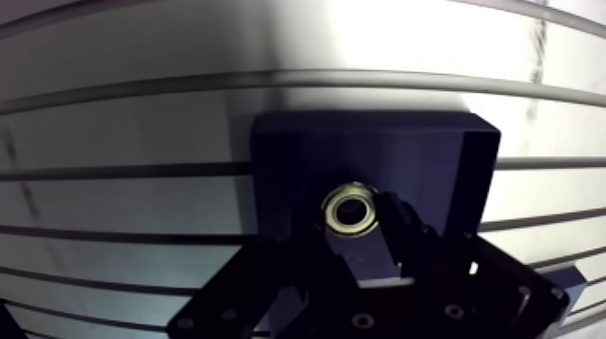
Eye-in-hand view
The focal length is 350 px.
the spot at x=169, y=28 z distance from camera	15.5 centimeters
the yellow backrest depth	not found
